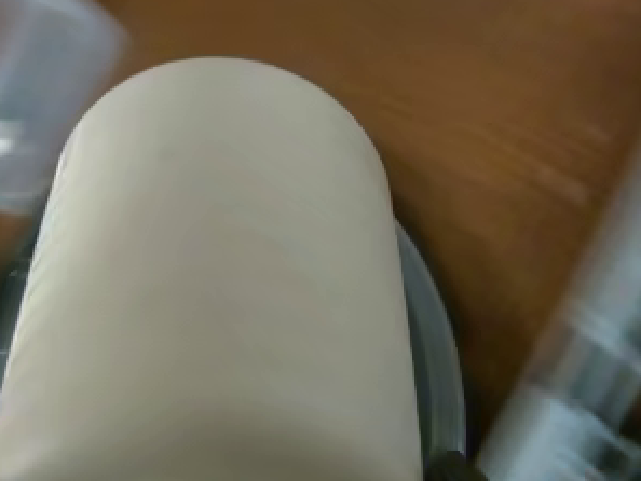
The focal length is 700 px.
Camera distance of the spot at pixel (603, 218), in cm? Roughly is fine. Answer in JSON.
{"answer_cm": 36}

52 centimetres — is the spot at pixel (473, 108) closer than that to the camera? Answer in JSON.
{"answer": true}

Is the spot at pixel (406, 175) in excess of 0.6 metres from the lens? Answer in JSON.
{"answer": false}

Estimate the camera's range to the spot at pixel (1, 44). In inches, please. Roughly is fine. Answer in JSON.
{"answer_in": 23}

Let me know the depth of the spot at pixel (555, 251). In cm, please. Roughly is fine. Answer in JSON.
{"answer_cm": 36}

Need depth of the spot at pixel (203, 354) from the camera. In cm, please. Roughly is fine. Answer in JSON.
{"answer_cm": 8}

